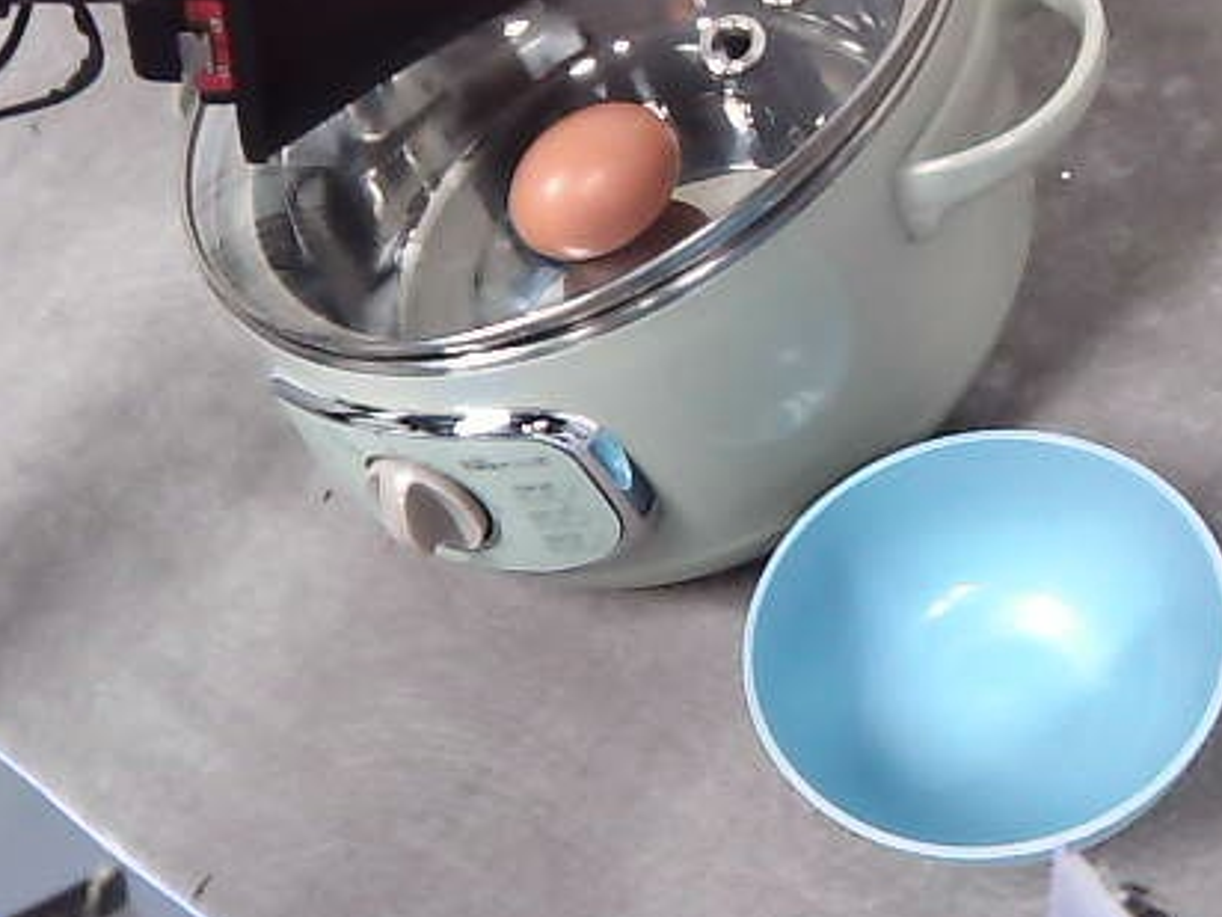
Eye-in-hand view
(1) Quick check: how far is the egg seen at (594, 182) from the lid seen at (381, 206), in centimetres? Roughly is fine.
Solution: about 8 centimeters
(2) Hey, how wide's the egg, in centimetres? Roughly is fine.
Solution: about 5 centimeters
(3) The lid or the steamer: which one is nearer the camera?
Solution: the steamer
